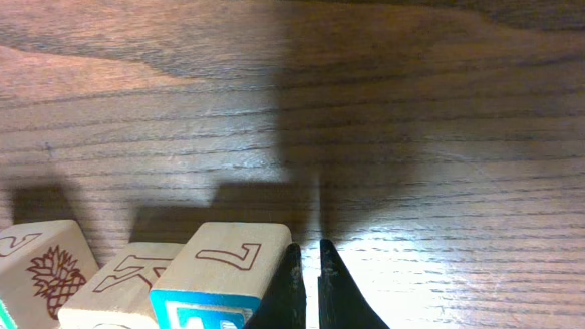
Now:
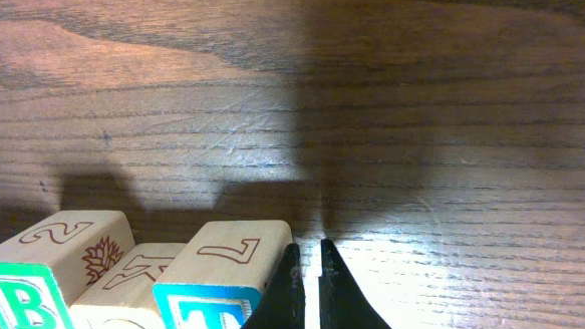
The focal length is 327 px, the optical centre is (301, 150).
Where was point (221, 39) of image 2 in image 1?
[149, 48]
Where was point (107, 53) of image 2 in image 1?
[40, 66]
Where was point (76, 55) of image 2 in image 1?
[10, 69]
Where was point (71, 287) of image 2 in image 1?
[16, 299]
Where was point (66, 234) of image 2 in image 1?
[12, 246]
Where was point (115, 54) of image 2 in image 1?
[48, 66]
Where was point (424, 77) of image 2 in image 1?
[347, 78]
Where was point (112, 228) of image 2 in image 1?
[62, 237]
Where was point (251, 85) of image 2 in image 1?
[183, 92]
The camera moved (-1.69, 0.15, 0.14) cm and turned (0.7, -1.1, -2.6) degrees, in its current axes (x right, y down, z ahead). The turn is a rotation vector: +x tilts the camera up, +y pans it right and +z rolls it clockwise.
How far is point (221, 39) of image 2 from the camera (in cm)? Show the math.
Same point in image 1: (149, 48)
Lens distortion: small
Without the rotation = (149, 48) rotated by (-0.7, 1.1, 2.6) degrees = (162, 47)
Parallax in x = 162 - 221 = -59 px
Pixels from centre = 162 - 301 = -139 px
Depth = (focal length · move right - pixels from centre · move ahead) / parallax = (327 · (-1.69) - (-139) · 0.14) / (-59) = (-552.63 - (-19.46)) / (-59) = -533.17 / (-59) = 9.0 cm
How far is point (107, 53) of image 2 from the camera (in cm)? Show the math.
Same point in image 1: (40, 66)
Lens distortion: small
Without the rotation = (40, 66) rotated by (-0.7, 1.1, 2.6) degrees = (55, 60)
Parallax in x = 55 - 107 = -52 px
Pixels from centre = 55 - 301 = -246 px
Depth = (focal length · move right - pixels from centre · move ahead) / parallax = (327 · (-1.69) - (-246) · 0.14) / (-52) = (-552.63 - (-34.44)) / (-52) = -518.19 / (-52) = 10.0 cm
